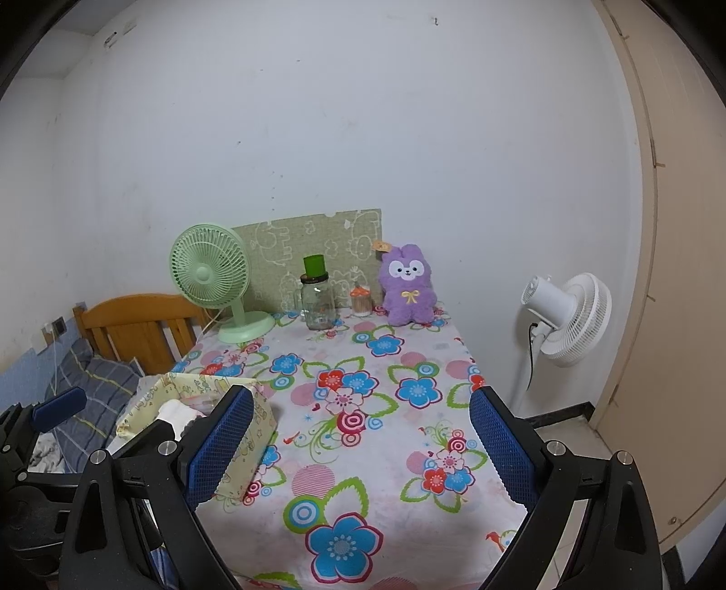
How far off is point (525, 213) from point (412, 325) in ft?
1.648

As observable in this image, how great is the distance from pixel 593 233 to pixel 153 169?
155.2cm

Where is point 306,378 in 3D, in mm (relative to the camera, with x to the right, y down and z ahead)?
(-106, 133, 533)

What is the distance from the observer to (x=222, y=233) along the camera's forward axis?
556 millimetres

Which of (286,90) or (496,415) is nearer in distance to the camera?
(496,415)

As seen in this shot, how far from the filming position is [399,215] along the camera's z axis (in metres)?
0.740

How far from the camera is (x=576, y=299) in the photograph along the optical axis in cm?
62.0

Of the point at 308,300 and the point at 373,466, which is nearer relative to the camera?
the point at 373,466

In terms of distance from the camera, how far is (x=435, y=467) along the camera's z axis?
317mm

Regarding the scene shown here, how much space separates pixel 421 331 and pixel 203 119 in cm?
90.3

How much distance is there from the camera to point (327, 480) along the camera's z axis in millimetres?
316

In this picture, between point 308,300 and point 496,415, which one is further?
point 308,300

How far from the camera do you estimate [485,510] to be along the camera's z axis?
0.793 ft

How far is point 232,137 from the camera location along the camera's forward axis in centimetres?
64.3

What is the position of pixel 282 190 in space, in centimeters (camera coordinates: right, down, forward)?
(-22.1, -34.0, 71.7)

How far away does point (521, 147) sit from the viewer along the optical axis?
62.8 centimetres

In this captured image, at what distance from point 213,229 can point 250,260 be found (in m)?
0.255

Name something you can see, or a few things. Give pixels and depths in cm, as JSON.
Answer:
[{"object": "pale yellow fabric box", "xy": [247, 459], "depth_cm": 30.7}, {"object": "purple plush toy", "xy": [408, 286], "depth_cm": 69.0}]
